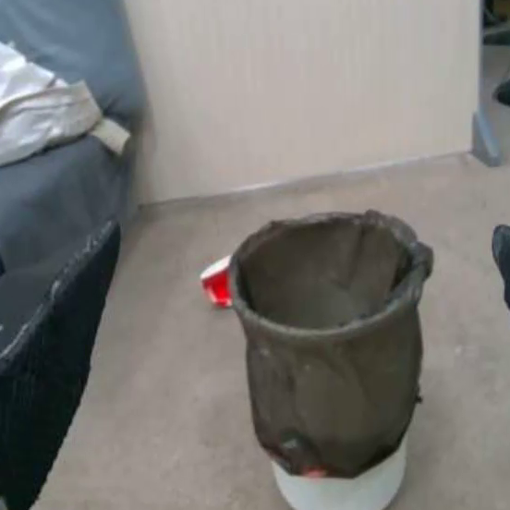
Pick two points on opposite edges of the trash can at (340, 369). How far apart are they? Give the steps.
Real size ≈ 21.1 cm
Edge pixels: (248, 375), (420, 364)
Size in the image = √((420 − 248)² + (375 − 364)²) = 172 px
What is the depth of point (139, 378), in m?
0.92
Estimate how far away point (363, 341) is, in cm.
48.6
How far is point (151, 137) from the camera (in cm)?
158.6
